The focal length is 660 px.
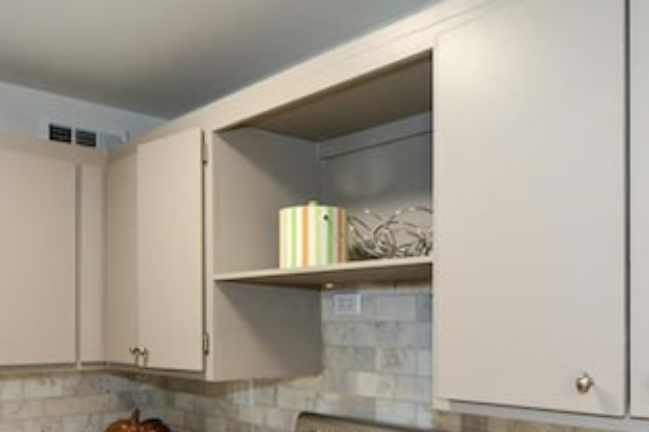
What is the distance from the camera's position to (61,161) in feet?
7.97

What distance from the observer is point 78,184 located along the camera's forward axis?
2462mm

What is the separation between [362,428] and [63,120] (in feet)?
5.72

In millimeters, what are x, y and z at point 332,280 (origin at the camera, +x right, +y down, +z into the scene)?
(22, 194, 1930)

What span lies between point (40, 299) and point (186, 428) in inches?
33.4

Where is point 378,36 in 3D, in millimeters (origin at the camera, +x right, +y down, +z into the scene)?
(124, -413, 1609)

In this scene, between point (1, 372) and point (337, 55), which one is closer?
point (337, 55)

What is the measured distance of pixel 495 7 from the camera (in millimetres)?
1397

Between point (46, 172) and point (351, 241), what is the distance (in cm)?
117

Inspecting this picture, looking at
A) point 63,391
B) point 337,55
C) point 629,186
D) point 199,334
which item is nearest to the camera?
point 629,186

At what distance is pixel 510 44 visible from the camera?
4.45ft

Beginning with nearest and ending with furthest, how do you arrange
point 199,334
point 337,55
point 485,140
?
point 485,140 < point 337,55 < point 199,334

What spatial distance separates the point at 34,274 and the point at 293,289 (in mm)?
933

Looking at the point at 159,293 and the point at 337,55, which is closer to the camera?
the point at 337,55

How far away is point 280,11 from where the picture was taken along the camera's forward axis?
6.61ft

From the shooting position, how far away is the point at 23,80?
99.4 inches

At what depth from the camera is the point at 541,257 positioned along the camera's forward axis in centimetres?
125

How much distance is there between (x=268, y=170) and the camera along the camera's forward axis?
7.08ft

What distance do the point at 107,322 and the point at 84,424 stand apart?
53 centimetres

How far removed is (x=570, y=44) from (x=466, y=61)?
0.22 metres

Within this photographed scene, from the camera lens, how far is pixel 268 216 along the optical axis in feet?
7.01

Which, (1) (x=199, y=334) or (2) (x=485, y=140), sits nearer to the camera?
(2) (x=485, y=140)

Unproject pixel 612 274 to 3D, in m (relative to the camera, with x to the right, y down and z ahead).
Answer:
(0.49, 0.10, 1.15)
